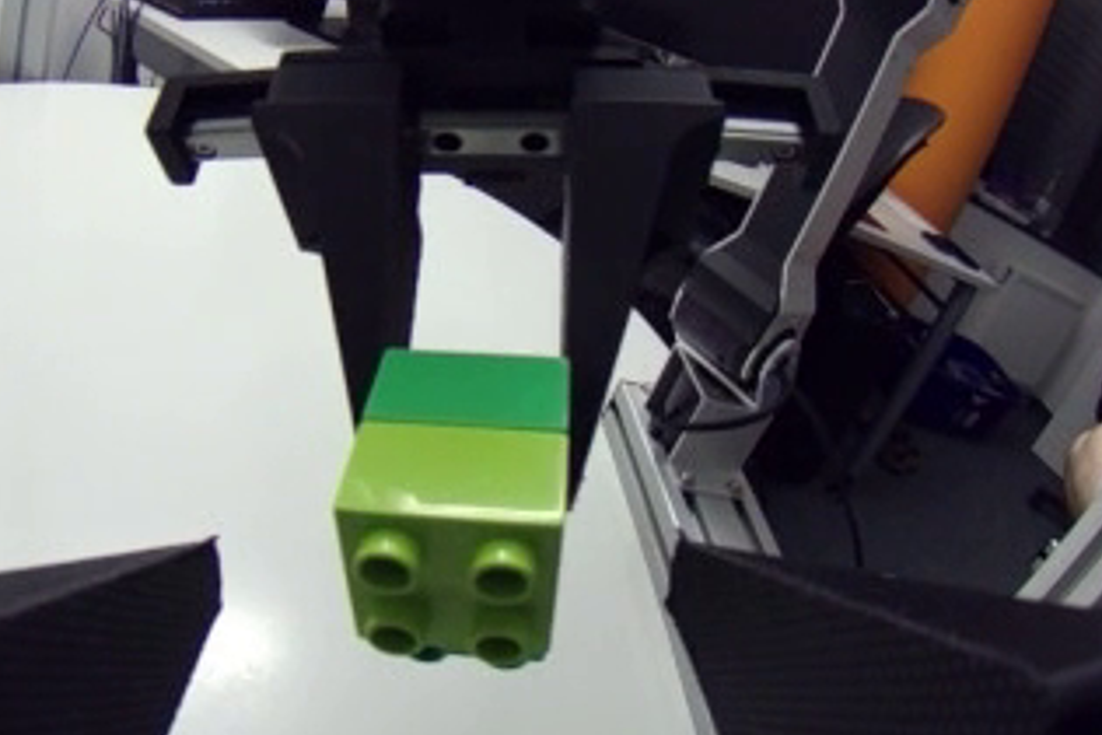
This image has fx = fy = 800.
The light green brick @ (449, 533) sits 10 cm from the camera.
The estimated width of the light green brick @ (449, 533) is 3 cm.
